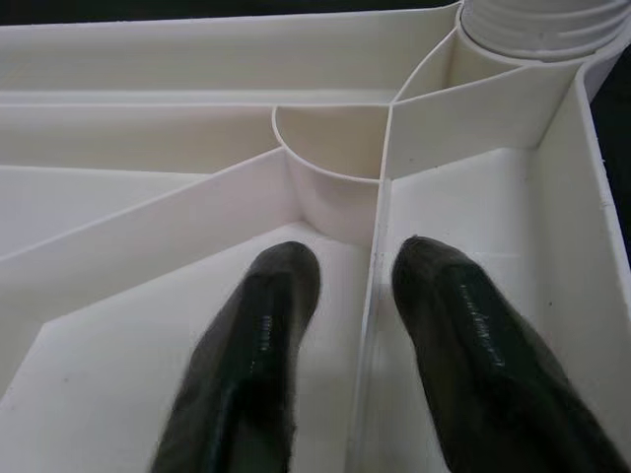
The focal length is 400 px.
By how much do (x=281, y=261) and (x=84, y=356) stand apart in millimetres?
107

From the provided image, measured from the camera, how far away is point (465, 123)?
135 mm

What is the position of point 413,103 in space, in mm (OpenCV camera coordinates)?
(30, -43, 128)

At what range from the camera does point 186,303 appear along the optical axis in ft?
0.48

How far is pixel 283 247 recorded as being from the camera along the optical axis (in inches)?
3.74

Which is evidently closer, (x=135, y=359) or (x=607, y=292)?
(x=607, y=292)

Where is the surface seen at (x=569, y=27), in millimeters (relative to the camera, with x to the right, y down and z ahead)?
(68, -57, 108)

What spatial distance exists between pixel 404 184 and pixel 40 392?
0.488 ft

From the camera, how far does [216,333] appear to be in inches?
2.65

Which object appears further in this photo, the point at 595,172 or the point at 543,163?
the point at 543,163

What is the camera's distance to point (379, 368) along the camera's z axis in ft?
0.30

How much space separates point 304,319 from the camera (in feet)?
0.26

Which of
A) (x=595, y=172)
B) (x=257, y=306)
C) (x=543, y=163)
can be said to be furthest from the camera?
(x=543, y=163)

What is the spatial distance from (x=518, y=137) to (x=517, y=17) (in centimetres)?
4.3

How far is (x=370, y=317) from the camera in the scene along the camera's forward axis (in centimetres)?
9.6

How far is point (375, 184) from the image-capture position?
122mm

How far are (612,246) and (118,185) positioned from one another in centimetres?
19.0

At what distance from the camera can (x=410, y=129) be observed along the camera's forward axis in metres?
0.13

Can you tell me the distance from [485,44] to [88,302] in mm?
168

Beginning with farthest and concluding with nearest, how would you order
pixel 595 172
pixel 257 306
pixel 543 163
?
pixel 543 163
pixel 595 172
pixel 257 306

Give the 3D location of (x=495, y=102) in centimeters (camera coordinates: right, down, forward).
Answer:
(5.7, -4.3, 12.9)

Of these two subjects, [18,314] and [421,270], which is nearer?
[421,270]

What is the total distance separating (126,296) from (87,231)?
0.03m
